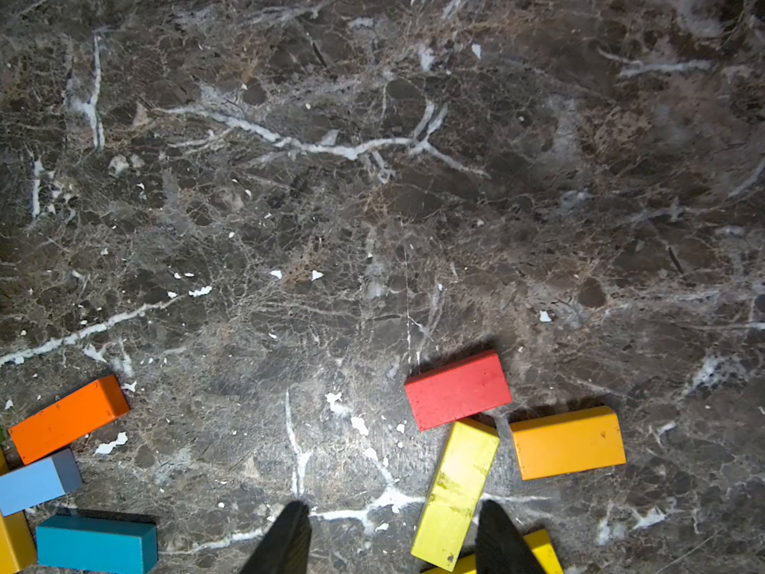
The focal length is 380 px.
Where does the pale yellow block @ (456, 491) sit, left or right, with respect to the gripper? I'd say right.
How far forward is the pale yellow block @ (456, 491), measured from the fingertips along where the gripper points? 10.0 centimetres forward.
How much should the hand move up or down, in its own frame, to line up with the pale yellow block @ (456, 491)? Shift 11.9 centimetres down.
